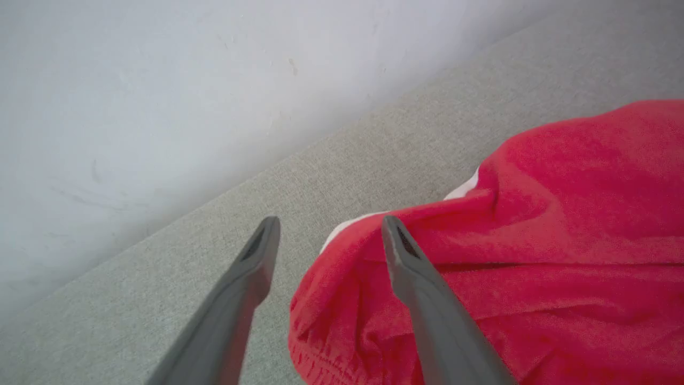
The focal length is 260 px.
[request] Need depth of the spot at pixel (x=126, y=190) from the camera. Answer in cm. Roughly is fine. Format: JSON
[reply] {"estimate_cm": 30}
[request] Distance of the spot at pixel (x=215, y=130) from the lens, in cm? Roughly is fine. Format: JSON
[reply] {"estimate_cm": 29}
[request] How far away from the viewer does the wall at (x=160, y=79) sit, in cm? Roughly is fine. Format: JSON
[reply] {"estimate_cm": 23}
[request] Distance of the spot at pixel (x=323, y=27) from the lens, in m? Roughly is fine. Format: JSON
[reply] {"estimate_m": 0.26}
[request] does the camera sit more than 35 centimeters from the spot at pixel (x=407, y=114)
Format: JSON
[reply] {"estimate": false}
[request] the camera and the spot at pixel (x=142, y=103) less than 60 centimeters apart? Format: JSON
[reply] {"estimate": true}
